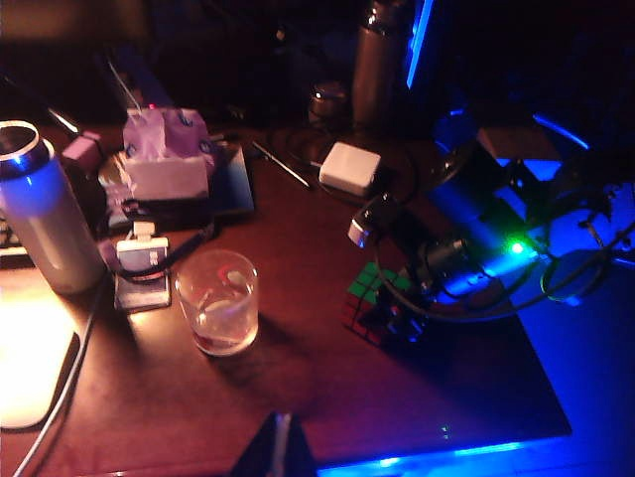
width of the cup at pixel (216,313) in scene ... 0.078 metres
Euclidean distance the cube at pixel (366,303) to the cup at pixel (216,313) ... 0.156 metres
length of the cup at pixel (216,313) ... 0.116 metres
